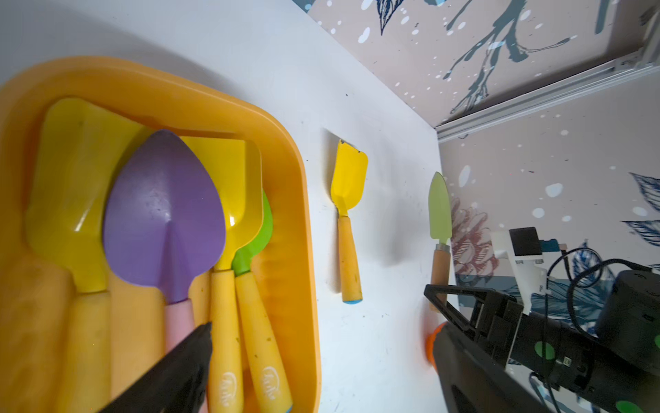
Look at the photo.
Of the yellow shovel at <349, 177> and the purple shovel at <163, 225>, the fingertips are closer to the purple shovel.
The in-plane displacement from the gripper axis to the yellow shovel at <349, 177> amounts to 3.4 cm to the right and 3.3 cm down.
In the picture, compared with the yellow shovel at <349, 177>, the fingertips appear lower.
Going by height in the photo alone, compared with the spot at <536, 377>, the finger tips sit higher.
